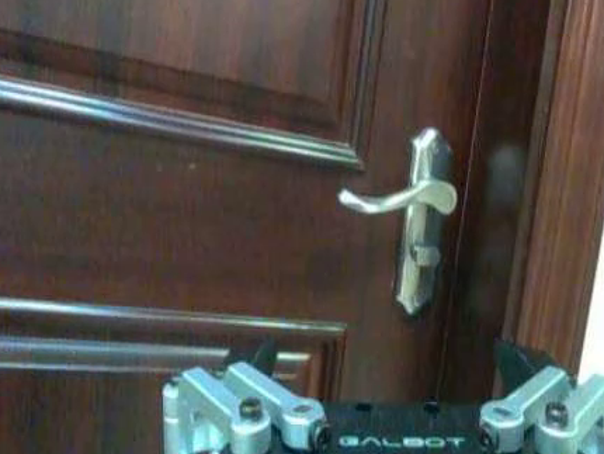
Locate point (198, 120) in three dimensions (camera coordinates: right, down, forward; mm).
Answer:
(-89, -72, 420)

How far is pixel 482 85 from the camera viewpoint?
453mm

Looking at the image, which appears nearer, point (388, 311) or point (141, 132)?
point (141, 132)

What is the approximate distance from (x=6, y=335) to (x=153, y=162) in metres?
0.160

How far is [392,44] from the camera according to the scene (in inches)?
17.25

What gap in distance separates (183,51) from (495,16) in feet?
0.994

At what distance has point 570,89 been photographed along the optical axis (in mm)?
361

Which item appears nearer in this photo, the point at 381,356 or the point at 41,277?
the point at 41,277

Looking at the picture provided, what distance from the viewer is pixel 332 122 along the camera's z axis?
44.2 centimetres

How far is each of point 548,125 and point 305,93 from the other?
220mm

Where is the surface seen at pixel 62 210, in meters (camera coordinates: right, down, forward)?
(-0.196, -0.012, 0.414)

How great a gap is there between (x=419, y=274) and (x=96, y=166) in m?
0.312

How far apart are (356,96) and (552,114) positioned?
0.180m

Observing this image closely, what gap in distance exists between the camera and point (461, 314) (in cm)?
47.3

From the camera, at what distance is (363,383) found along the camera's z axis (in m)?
0.490

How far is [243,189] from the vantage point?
0.436m

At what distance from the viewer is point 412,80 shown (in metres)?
0.447

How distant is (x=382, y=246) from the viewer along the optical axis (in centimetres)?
46.9

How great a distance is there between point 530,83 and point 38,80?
418 mm

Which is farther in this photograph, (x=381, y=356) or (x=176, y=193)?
(x=381, y=356)

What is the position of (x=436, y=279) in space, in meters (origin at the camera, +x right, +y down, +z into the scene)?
(0.146, 0.041, 0.481)
